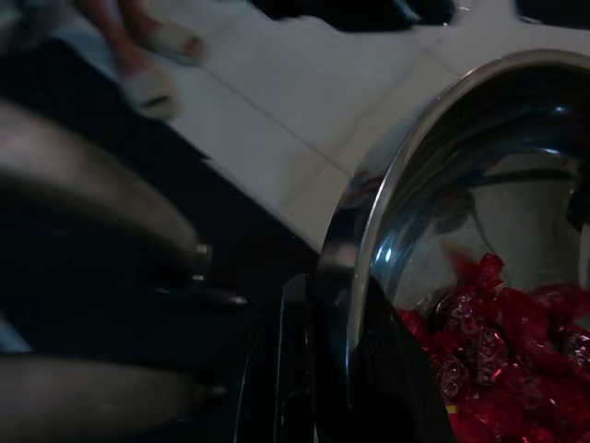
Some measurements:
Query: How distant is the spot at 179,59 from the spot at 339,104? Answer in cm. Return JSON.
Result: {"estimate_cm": 39.8}
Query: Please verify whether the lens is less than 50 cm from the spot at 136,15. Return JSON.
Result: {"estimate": false}
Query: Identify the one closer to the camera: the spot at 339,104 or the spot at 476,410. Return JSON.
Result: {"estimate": "spot at 476,410"}
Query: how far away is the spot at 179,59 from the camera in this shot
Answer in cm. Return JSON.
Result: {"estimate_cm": 88.7}
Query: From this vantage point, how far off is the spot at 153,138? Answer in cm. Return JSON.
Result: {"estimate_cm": 84.8}
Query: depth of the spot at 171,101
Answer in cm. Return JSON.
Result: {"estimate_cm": 86.7}
